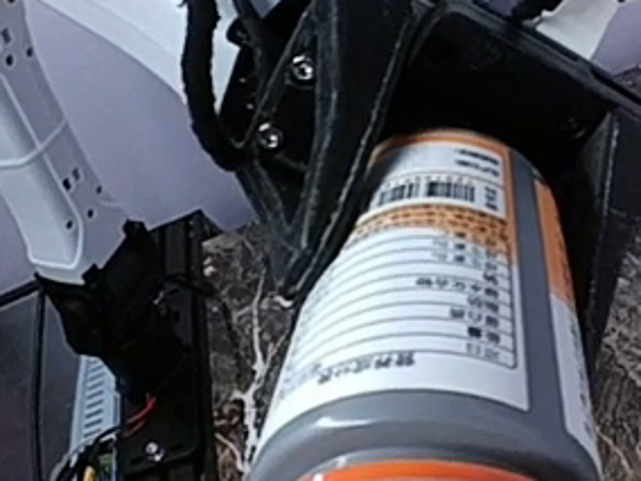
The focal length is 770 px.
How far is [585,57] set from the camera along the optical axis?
8.11 inches

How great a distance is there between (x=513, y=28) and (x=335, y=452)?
0.137 metres

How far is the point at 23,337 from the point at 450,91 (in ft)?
2.181

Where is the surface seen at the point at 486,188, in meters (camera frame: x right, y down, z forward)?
(0.030, -0.009, 0.139)

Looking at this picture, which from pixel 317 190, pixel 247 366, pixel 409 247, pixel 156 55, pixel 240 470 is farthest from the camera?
pixel 247 366

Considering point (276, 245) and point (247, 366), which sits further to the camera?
point (247, 366)

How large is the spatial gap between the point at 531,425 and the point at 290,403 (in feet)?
0.106

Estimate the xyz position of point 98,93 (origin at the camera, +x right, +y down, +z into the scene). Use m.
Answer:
(-0.216, -0.138, 0.719)

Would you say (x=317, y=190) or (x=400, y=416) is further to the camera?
(x=317, y=190)

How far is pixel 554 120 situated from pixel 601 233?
0.137 ft

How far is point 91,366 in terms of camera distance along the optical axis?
0.673 meters

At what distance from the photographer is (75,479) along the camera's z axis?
0.576 metres

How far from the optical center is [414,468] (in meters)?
0.086

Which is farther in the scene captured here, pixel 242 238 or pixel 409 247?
pixel 242 238

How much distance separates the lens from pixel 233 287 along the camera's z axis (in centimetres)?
68.6

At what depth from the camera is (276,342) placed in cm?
61.7

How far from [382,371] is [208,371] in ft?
1.759

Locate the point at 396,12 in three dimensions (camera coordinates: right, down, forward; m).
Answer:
(0.017, -0.052, 0.170)

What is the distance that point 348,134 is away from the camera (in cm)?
15.0

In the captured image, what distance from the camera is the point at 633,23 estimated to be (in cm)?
73.9

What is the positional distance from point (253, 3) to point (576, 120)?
16.6 cm

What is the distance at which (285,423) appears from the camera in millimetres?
101

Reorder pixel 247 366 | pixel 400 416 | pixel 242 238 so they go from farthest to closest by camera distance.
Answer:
pixel 242 238 > pixel 247 366 > pixel 400 416
